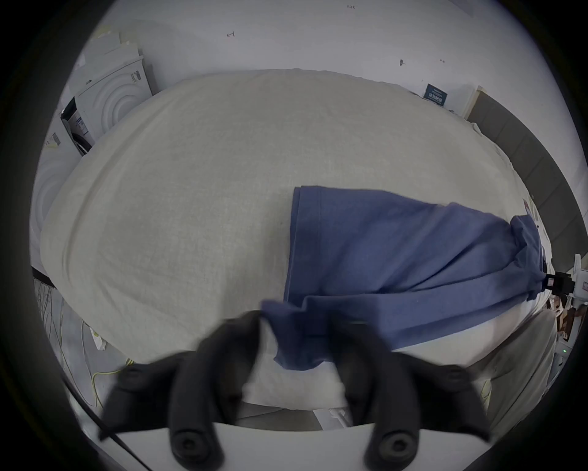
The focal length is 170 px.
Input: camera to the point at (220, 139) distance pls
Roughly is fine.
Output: Maybe 23 cm.
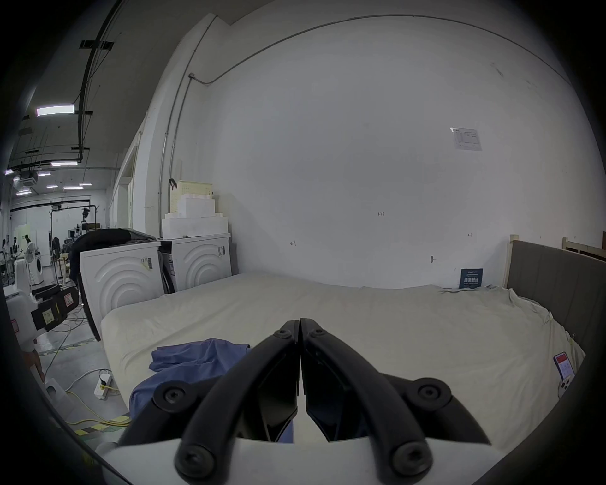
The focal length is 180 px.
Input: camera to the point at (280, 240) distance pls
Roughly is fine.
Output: Maybe 141 cm.
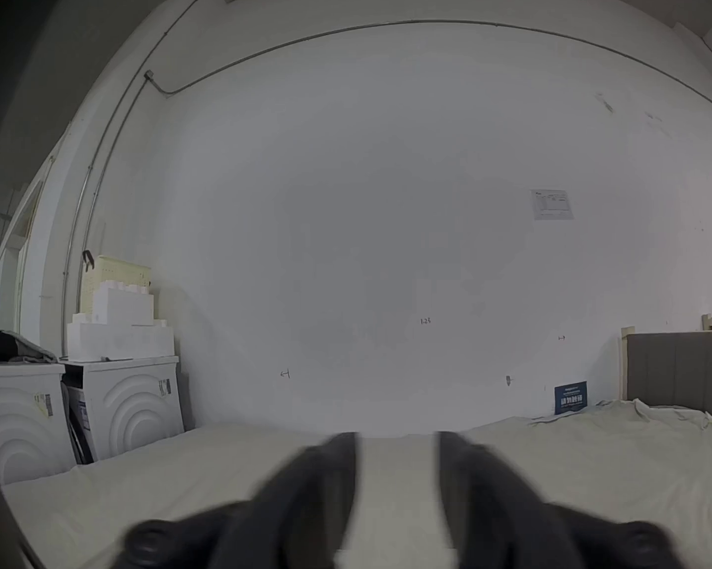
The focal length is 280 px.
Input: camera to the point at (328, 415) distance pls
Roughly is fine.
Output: Maybe 113 cm.
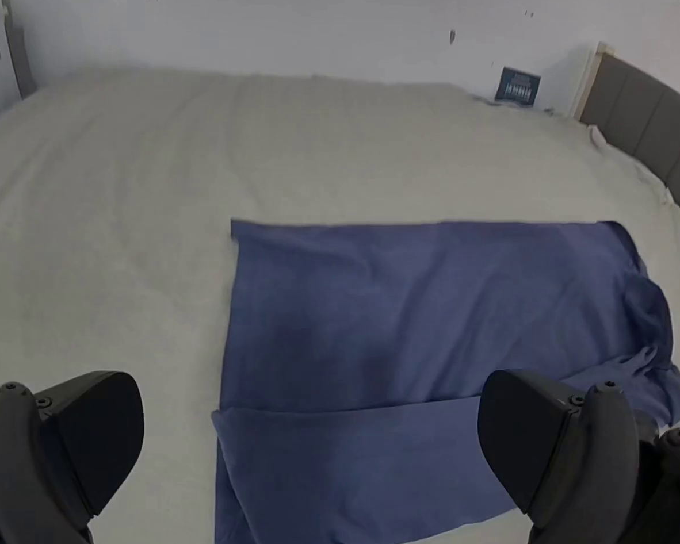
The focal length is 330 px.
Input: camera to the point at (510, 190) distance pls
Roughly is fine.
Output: Maybe 52 cm.
